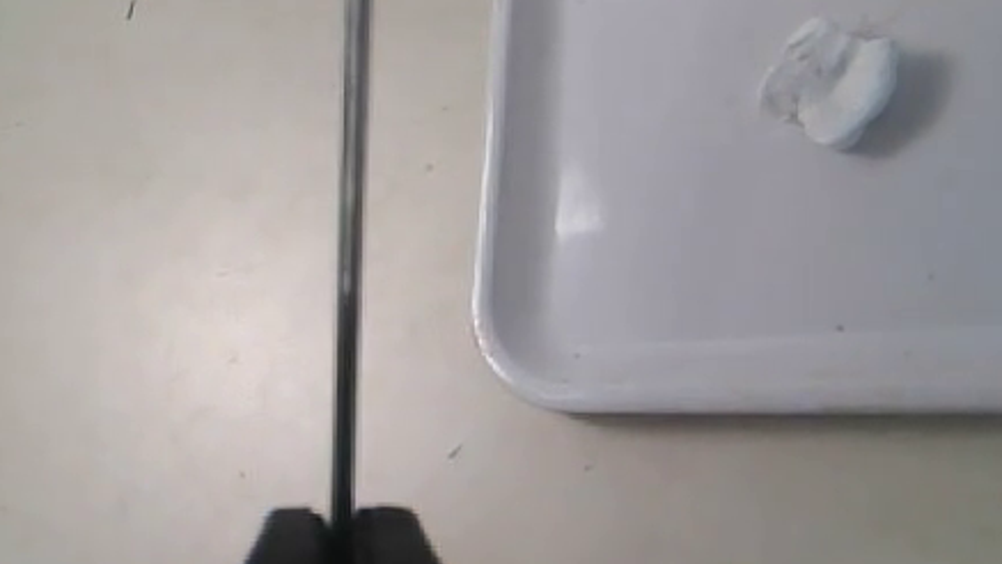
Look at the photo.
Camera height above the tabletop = 0.261 m
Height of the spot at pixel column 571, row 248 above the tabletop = 0.000 m
